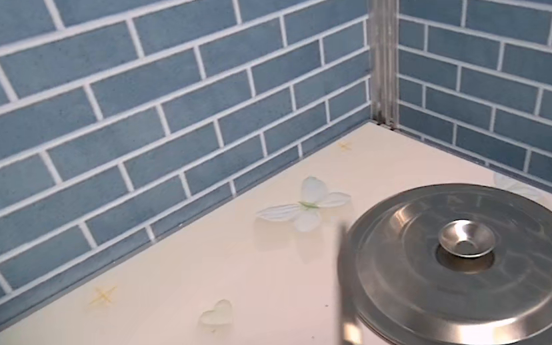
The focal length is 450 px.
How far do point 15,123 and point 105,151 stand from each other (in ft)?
0.258

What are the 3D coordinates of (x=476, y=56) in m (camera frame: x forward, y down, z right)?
(0.590, -0.141, 0.265)

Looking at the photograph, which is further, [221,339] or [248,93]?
[248,93]

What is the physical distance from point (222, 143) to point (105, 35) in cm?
16.6

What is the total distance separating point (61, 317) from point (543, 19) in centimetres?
59.7

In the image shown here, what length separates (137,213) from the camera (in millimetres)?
561

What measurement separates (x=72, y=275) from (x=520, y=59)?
576mm

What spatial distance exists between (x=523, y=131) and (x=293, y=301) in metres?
0.382

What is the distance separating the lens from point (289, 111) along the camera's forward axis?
0.651 metres

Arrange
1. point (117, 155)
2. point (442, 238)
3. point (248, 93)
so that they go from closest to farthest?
1. point (442, 238)
2. point (117, 155)
3. point (248, 93)

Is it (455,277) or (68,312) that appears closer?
(455,277)

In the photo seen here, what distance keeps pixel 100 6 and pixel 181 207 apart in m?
0.214

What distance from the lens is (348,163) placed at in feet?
2.044

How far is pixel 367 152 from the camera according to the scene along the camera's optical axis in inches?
25.25

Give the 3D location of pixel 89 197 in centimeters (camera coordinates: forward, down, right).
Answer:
(52.5, 3.0, -19.2)

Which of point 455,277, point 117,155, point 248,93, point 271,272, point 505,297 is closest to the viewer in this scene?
point 505,297

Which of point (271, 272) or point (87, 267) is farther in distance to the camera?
point (87, 267)

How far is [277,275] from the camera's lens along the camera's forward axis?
1.534ft

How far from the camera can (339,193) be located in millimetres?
571

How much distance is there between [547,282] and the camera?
375 mm

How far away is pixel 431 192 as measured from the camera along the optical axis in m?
0.520

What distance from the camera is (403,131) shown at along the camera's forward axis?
741 millimetres

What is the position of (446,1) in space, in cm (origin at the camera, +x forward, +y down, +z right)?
(60.1, -20.4, 22.4)
